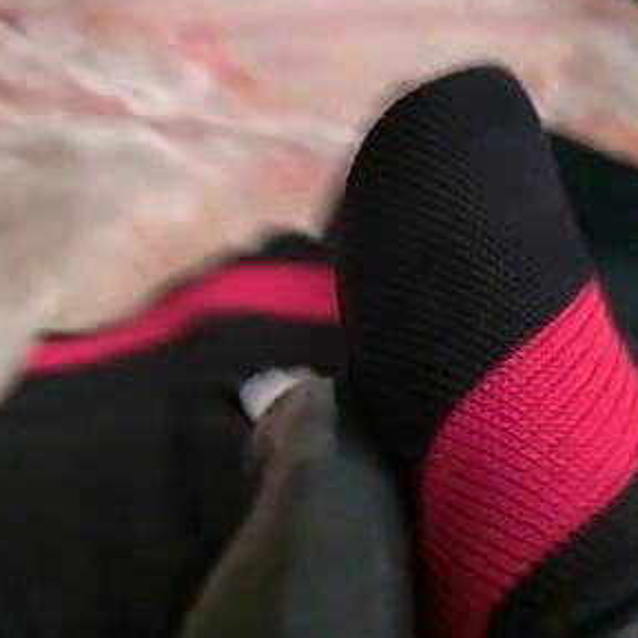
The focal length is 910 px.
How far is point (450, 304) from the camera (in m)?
0.07
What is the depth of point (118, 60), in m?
0.53
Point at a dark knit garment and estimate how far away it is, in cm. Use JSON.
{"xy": [501, 386], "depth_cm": 6.3}
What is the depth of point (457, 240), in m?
0.07
